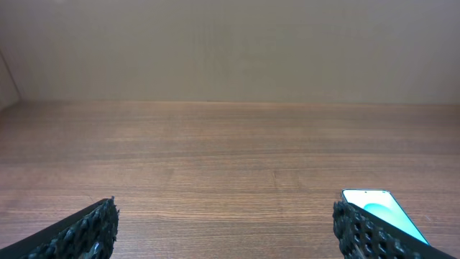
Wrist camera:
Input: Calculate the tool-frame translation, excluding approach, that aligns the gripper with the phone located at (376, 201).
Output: right by 20.3 centimeters; down by 15.7 centimeters
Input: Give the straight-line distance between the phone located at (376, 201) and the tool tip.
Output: 31.1 centimeters
